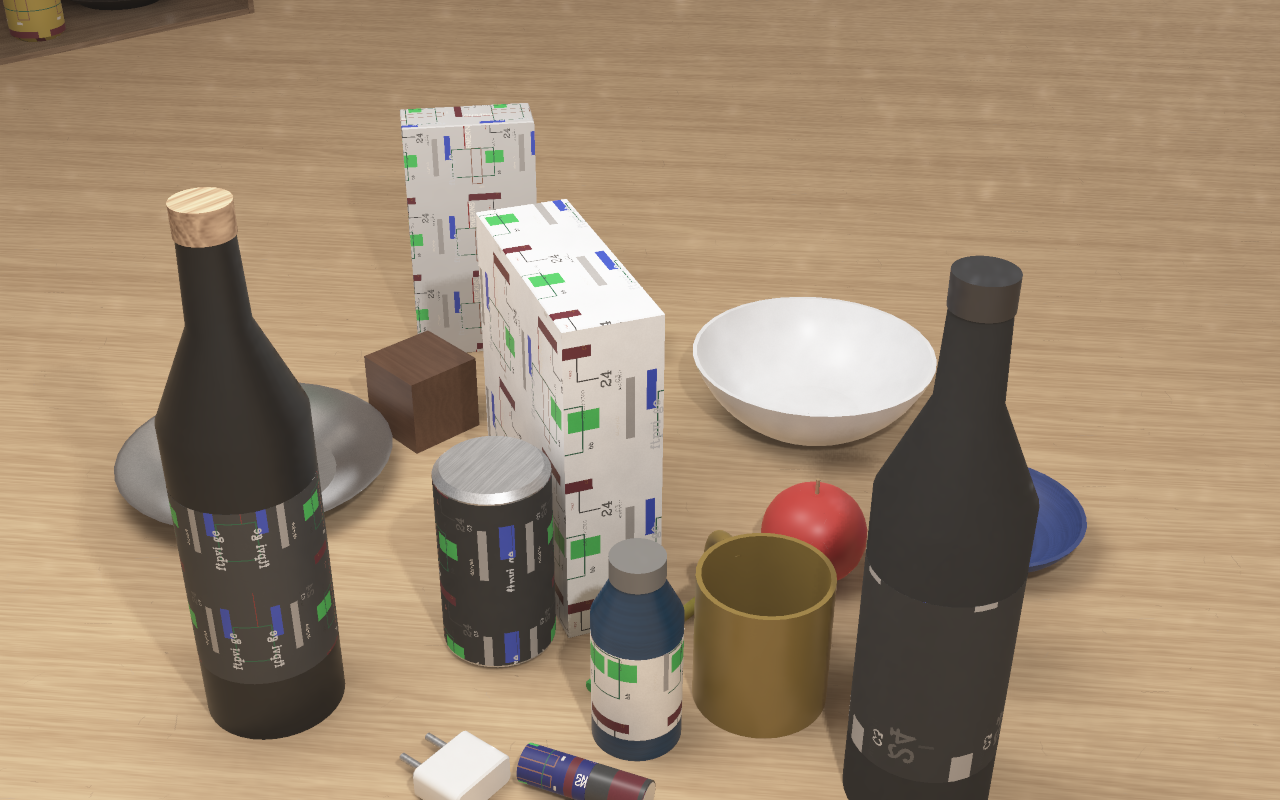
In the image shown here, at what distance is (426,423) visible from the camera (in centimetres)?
105.7

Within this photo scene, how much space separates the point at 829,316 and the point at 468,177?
29.2 centimetres

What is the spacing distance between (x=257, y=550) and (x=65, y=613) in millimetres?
225

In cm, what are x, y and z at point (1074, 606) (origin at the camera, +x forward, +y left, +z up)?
(92.2, -26.6, -12.6)

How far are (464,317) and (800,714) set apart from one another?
0.47 metres

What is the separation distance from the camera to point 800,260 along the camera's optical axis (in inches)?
52.38

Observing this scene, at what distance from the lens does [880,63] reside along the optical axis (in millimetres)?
1784

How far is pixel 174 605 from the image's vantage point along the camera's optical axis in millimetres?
917

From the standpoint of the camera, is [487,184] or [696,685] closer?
[696,685]

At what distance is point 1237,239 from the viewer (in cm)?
137.3

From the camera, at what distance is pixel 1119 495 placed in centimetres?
102.4

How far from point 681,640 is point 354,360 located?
1.591 ft

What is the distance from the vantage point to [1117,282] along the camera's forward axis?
51.09 inches

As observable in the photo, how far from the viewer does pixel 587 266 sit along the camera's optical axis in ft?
2.79

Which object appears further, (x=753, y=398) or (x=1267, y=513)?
(x=753, y=398)

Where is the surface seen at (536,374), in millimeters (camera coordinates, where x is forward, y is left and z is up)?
(849, 58, 14)

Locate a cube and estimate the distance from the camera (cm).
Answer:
[423,390], 104.3 cm

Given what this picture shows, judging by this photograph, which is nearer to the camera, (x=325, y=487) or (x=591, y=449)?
(x=591, y=449)
